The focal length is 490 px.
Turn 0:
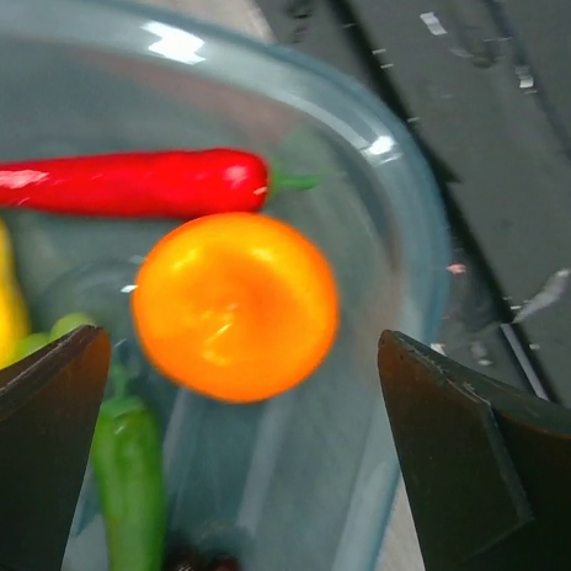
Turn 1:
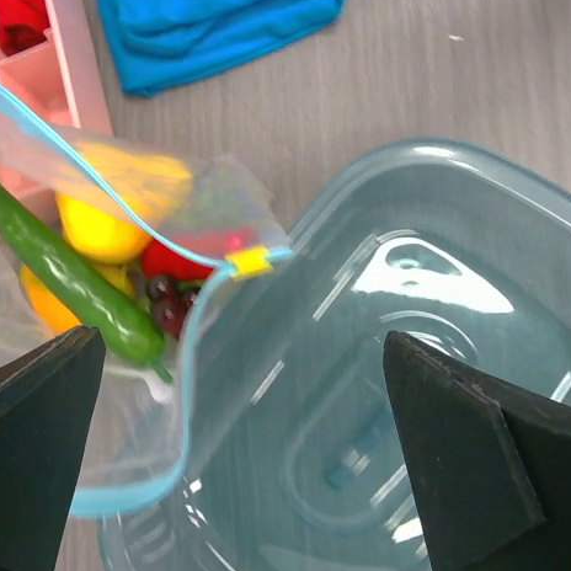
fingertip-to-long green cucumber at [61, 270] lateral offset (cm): left 11
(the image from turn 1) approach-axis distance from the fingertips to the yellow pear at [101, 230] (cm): 12
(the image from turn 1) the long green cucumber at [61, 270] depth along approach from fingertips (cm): 11
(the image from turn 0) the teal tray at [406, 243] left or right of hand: right
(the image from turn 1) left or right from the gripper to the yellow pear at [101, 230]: left
